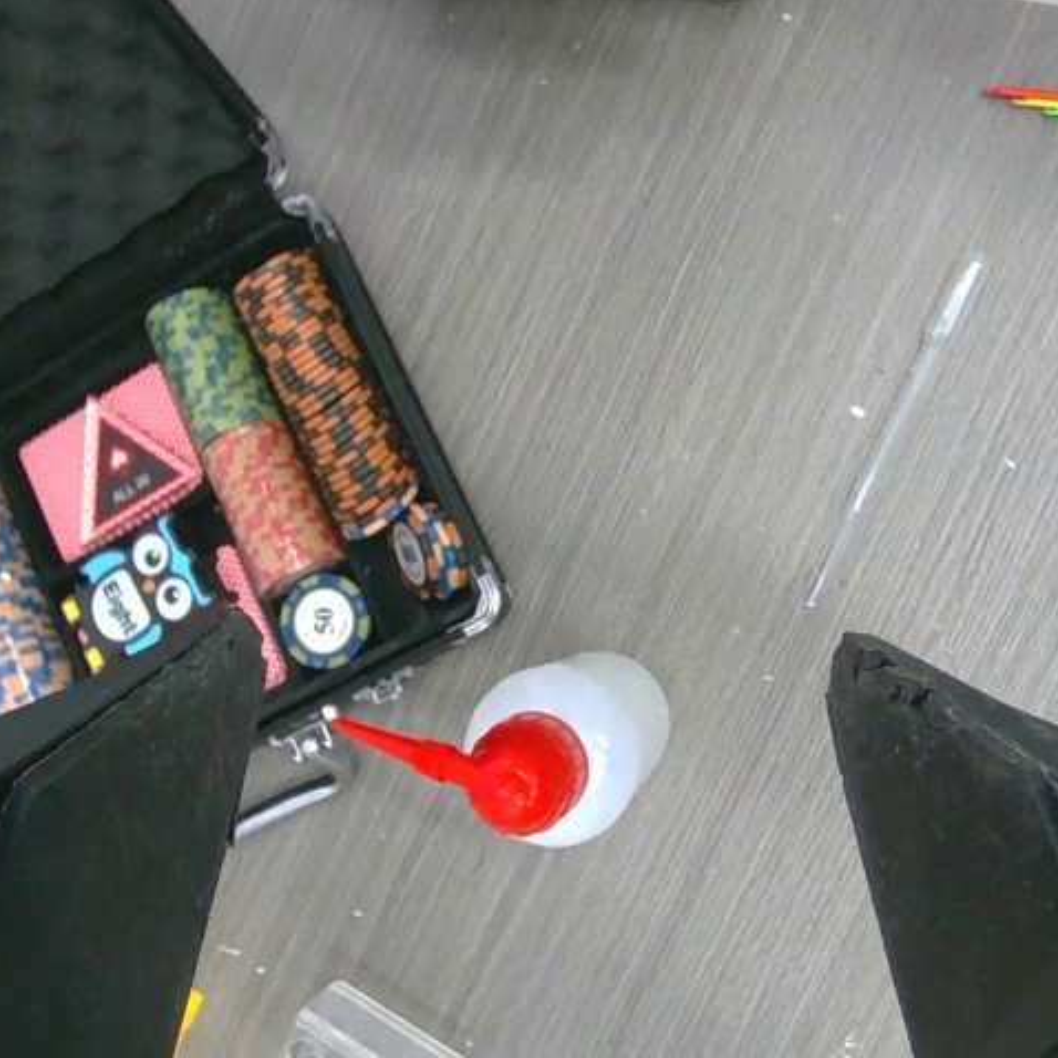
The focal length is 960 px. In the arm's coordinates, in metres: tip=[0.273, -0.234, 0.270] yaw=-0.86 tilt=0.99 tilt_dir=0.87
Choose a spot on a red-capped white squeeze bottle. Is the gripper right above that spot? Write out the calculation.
Red-capped white squeeze bottle: pixel (552, 764)
Where the gripper would land: (694, 632)
Offset right in the picture ≈ -0.028 m
Offset up in the picture ≈ -0.036 m
Picture right, in the arm's axes = (cos(yaw), sin(yaw)) = (cos(-0.86), sin(-0.86)) = (0.652, -0.758)
Picture up, in the arm's axes = (-sin(yaw), cos(yaw)) = (0.758, 0.652)
Move = offset right × picture right + offset up × picture up = -0.028 × (0.652, -0.758) + (-0.036) × (0.758, 0.652) = (-0.046, -0.002) m
New position = tip + move = (0.273, -0.234) + (-0.046, -0.002) = (0.227, -0.236) m
Distance to move = √((-0.046)² + (-0.002)²) = 0.046 m
Lined up (within 0.02 m)? 0.046 ≥ 0.02, so no
